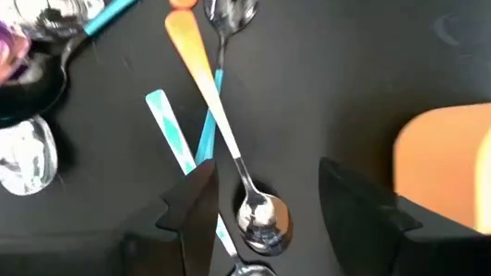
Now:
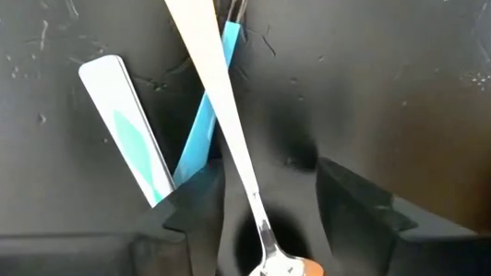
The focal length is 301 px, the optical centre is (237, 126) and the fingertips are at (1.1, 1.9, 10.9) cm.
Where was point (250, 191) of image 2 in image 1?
[236, 158]
